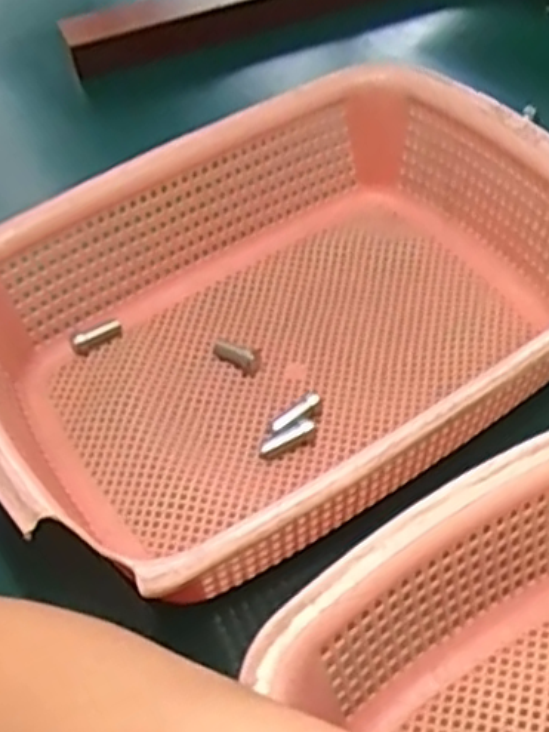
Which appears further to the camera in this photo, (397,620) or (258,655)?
(397,620)

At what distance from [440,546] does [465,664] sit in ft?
0.205

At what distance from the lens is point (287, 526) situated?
0.327m

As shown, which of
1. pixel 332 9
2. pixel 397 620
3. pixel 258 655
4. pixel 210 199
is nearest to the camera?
pixel 258 655

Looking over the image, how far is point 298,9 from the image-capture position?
2.199ft

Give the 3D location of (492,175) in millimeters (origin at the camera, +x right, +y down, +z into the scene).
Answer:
(111, -97, 460)

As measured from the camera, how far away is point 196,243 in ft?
1.651

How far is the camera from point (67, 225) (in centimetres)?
45.9

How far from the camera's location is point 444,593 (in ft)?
1.082

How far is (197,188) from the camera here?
0.480 meters

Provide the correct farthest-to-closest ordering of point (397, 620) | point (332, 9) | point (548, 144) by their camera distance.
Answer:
point (332, 9)
point (548, 144)
point (397, 620)

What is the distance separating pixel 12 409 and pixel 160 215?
126mm

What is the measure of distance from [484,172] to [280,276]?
0.419 ft

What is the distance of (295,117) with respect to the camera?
0.481 meters

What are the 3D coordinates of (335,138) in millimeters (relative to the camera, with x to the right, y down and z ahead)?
(33, -120, 485)

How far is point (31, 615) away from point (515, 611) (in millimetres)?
182

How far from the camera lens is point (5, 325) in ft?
1.492

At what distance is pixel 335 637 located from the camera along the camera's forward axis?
0.301m

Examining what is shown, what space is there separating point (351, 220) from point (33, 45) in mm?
320

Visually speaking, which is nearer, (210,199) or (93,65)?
(210,199)

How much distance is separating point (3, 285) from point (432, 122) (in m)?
0.233

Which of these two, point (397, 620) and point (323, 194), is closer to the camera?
point (397, 620)

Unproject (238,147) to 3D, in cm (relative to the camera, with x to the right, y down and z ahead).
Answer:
(-1.8, -11.4, 48.1)
